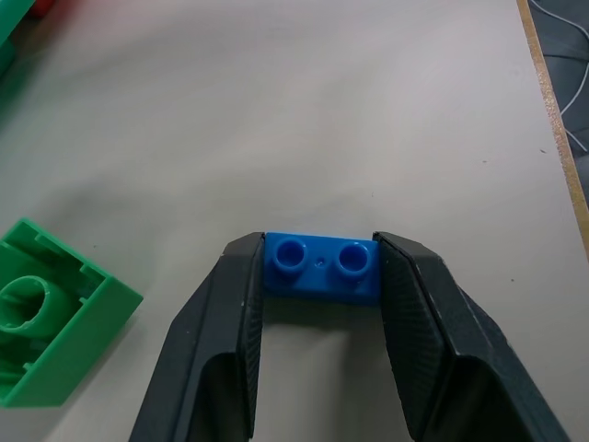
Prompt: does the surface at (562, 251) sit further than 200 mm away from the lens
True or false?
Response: false

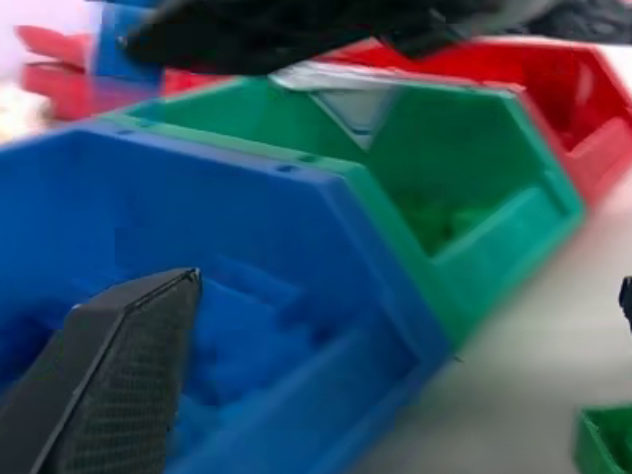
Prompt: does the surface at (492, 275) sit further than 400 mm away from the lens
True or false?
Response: false

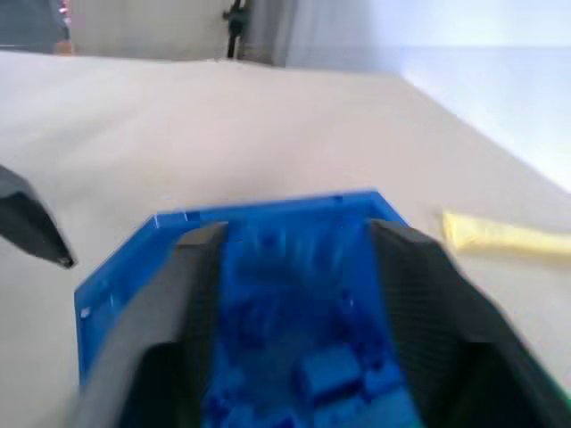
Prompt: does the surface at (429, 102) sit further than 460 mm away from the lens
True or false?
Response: true

